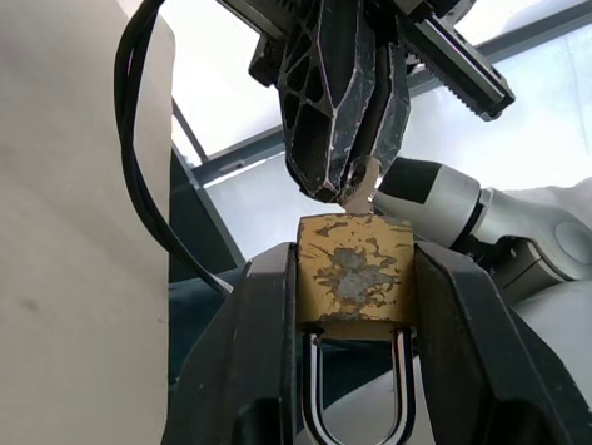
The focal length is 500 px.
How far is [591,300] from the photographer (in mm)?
289

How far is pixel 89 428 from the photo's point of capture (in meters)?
0.21

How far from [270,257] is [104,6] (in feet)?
1.38

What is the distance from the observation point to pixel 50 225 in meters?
0.25

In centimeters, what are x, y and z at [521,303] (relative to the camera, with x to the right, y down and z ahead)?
(15.1, 5.5, 32.6)

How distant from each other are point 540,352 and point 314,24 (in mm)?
99

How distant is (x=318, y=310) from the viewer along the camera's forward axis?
0.09m

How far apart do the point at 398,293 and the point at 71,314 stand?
192mm

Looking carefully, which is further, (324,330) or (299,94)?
(299,94)

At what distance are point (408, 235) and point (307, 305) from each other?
25mm

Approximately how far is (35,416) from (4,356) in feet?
0.09

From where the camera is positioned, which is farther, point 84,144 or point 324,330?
point 84,144

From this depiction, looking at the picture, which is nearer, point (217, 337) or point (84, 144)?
point (217, 337)

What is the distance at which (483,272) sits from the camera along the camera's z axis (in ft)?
0.27

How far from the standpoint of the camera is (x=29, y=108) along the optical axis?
0.891ft

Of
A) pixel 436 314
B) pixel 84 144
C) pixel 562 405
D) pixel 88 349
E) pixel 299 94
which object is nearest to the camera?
pixel 562 405

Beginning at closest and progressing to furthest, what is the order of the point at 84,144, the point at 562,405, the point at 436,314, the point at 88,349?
the point at 562,405, the point at 436,314, the point at 88,349, the point at 84,144

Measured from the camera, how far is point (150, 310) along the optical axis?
0.30m

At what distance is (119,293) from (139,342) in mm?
30

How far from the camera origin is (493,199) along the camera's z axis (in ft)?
1.16

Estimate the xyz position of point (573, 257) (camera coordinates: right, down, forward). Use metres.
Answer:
(0.182, 0.023, 0.317)

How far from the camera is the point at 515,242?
0.34 metres

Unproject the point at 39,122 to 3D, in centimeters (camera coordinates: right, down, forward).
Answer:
(-14.0, -5.5, 27.5)
